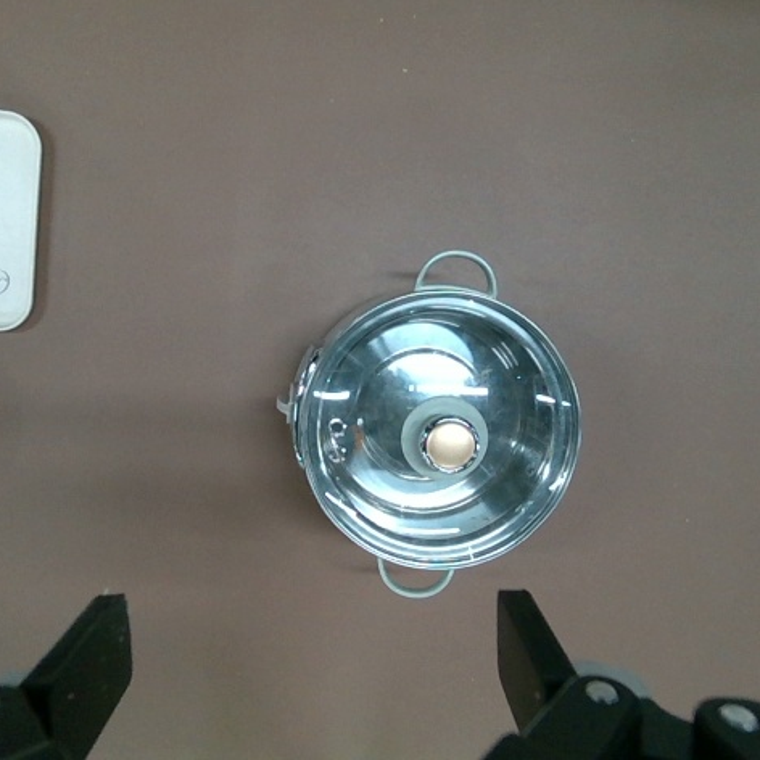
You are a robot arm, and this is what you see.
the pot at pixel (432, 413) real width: 24.6 cm.
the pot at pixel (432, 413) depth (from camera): 50.3 cm.
